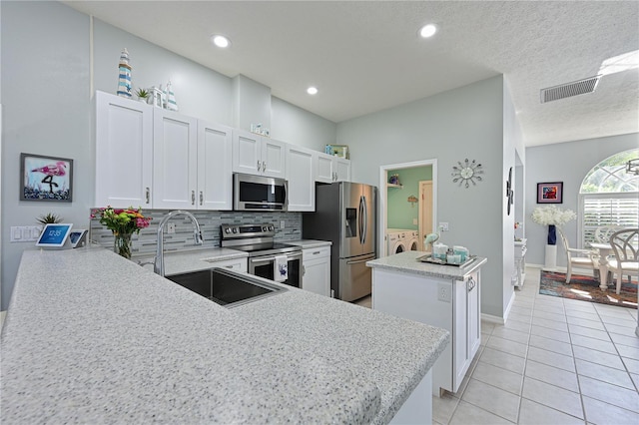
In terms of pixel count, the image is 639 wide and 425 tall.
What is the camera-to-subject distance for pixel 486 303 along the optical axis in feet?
10.5

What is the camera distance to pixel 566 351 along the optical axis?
2479 mm

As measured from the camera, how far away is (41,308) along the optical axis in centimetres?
64

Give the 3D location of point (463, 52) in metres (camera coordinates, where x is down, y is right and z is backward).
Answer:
(-1.69, 1.52, -2.72)

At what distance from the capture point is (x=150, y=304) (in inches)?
26.0

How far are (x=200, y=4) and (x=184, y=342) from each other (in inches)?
105

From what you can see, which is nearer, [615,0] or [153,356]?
[153,356]

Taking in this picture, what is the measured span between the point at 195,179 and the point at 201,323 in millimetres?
2364

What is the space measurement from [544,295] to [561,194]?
3171 mm

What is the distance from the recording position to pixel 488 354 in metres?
2.45

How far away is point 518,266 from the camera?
443cm

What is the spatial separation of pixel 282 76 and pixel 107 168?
7.08 ft

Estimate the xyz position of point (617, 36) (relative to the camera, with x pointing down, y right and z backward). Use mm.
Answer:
(-1673, 2830, -2459)

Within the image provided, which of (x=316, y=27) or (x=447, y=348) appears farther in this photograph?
(x=316, y=27)

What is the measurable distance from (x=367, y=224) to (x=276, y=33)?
2.74 meters

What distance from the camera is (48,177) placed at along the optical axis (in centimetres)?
204

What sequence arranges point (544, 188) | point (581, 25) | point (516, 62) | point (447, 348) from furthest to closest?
point (544, 188) > point (516, 62) > point (581, 25) > point (447, 348)

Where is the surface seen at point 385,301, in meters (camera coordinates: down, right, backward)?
(0.73, 0.54, -2.12)

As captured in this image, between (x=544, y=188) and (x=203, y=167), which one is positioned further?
(x=544, y=188)

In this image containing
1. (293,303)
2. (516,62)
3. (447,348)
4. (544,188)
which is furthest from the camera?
(544,188)

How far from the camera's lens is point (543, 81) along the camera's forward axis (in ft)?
10.7

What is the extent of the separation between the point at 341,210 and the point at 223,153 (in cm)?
173

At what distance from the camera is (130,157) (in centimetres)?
221
